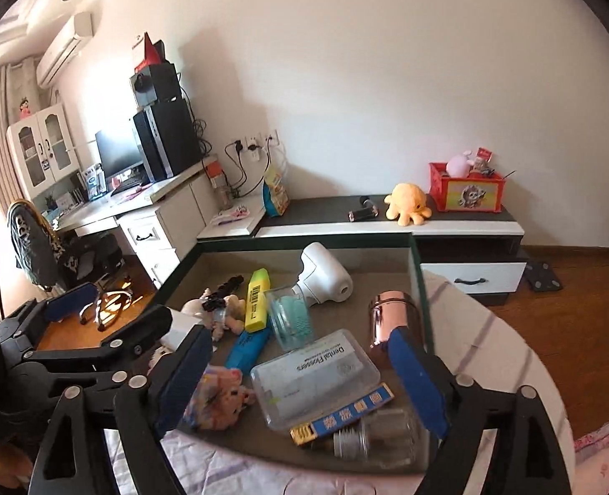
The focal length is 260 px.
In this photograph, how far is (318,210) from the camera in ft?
3.911

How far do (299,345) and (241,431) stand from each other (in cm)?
9.0

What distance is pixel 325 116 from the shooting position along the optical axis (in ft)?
3.561

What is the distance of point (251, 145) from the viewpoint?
1191mm

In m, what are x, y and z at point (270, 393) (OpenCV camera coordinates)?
(-0.025, 0.109, 0.168)

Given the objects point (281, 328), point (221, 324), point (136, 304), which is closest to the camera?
point (281, 328)

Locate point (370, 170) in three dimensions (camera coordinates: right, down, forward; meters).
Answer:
(0.321, -0.378, 1.186)

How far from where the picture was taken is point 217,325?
24.4 cm

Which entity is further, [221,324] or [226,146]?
[226,146]

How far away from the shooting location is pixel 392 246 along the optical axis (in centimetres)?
27.7

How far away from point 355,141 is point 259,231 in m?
0.614

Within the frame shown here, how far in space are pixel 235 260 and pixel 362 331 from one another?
19.0cm

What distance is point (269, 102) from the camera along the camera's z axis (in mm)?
1093

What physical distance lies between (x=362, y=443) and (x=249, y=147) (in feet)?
4.187

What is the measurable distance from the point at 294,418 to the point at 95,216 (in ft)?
4.739

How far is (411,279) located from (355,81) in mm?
1056

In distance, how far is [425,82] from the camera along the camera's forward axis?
2.913 feet

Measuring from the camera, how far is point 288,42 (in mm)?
905

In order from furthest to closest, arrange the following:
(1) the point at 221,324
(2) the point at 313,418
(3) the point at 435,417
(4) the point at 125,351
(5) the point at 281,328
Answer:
(1) the point at 221,324
(5) the point at 281,328
(2) the point at 313,418
(4) the point at 125,351
(3) the point at 435,417

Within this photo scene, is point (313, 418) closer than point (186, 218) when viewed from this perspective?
Yes

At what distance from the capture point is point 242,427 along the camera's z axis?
16.7cm

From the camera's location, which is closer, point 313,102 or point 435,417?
point 435,417

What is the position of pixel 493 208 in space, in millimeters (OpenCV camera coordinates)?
(848, -187, 917)
